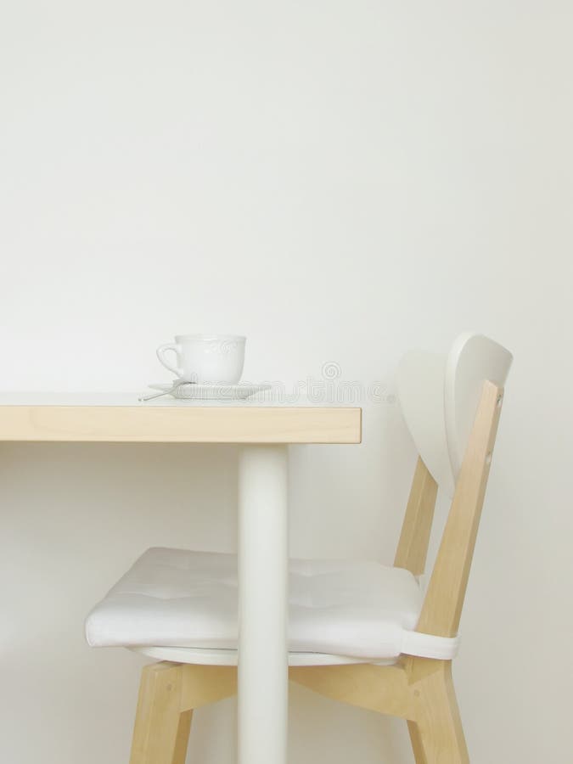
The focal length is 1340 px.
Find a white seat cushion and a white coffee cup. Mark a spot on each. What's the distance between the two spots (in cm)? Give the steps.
White seat cushion: pixel (210, 606), depth ≈ 163.0 cm
White coffee cup: pixel (205, 357), depth ≈ 167.1 cm
Difference across the image ≈ 30.4 cm
Depth difference = 167.1 − 163.0 = 4.1 cm
Distance = √(difference across the image² + depth difference²) = √(30.4² + 4.1²) = 30.7 cm
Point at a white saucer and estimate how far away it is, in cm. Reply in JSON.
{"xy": [211, 390], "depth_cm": 160.6}
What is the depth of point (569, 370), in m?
2.207
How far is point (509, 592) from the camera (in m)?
2.216
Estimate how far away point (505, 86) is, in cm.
221.8
